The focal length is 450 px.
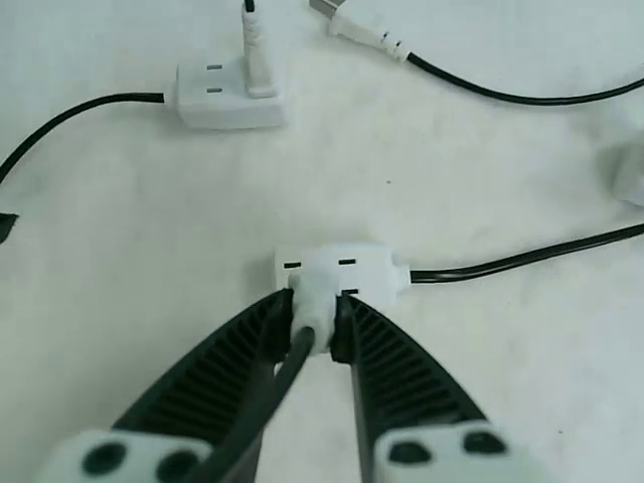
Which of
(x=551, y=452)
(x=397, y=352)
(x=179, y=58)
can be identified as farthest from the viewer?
(x=179, y=58)

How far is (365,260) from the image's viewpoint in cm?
19.3

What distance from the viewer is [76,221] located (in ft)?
0.69

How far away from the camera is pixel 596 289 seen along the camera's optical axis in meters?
0.20

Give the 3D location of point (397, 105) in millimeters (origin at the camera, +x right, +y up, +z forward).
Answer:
(33, 67, 224)

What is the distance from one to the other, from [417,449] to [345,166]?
157 millimetres

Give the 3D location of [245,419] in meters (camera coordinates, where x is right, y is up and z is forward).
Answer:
(-0.016, -0.033, 0.086)

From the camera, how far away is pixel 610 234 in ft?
0.67

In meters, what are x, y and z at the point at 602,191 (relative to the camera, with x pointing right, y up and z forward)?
(0.127, 0.024, 0.214)

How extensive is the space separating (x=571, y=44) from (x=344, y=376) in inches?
7.88

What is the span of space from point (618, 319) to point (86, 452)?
0.21 meters

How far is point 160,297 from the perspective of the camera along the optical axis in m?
0.20

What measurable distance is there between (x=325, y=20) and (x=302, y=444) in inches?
8.01

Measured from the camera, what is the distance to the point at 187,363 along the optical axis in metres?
0.10

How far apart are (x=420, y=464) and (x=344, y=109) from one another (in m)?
0.18

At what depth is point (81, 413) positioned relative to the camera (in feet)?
0.63

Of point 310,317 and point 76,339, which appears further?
point 76,339

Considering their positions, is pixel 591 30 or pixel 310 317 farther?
pixel 591 30

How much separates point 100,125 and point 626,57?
26.5cm

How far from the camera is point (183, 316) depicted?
201 millimetres

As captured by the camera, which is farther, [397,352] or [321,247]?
[321,247]

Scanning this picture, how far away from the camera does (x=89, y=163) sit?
0.22 m

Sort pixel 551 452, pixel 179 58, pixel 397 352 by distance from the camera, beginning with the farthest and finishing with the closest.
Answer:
pixel 179 58 → pixel 551 452 → pixel 397 352
